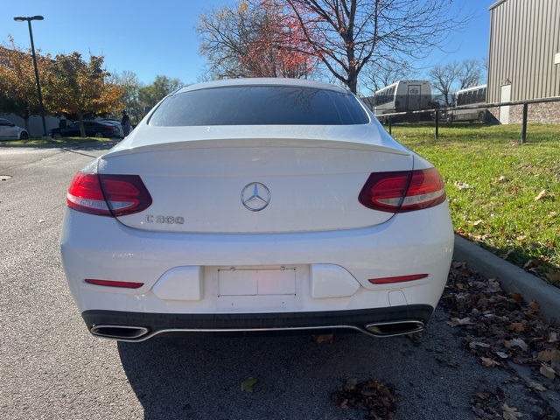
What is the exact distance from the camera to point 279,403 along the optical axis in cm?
218

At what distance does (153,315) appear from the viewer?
79.0 inches

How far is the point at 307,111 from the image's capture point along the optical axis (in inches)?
109

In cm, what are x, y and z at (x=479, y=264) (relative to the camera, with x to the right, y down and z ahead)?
(171, 47, 367)

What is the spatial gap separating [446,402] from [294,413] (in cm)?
78

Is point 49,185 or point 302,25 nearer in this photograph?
point 49,185

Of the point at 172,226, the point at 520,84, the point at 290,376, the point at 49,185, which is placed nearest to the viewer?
the point at 172,226

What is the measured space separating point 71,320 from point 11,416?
3.41ft

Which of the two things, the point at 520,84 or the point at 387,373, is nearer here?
the point at 387,373

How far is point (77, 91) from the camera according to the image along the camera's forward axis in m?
27.7

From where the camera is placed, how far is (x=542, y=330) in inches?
108

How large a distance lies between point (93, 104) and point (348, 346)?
30323mm

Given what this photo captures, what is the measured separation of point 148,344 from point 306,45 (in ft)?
35.9

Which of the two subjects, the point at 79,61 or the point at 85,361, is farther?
the point at 79,61

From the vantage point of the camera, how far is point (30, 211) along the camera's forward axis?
6699 mm

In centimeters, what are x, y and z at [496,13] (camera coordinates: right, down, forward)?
(1260, -1142, 2492)

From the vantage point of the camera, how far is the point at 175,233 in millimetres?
1971

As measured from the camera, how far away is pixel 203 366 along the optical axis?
2.52 meters

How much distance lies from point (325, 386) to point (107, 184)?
1545mm

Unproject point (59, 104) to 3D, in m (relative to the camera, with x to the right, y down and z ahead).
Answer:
(-14.05, -6.73, 27.36)

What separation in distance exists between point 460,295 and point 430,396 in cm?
134

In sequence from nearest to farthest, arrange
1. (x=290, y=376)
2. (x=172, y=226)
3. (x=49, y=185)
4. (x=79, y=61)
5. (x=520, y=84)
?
(x=172, y=226), (x=290, y=376), (x=49, y=185), (x=520, y=84), (x=79, y=61)

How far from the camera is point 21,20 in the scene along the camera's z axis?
23844 millimetres
